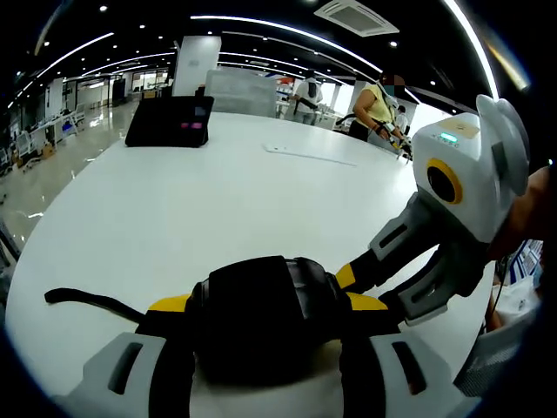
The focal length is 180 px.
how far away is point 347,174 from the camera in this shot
Estimated at 452 millimetres.
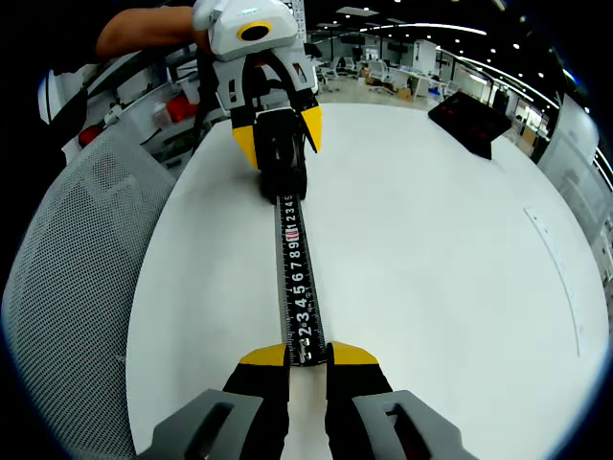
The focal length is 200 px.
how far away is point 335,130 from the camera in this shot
Estimated at 314 millimetres.
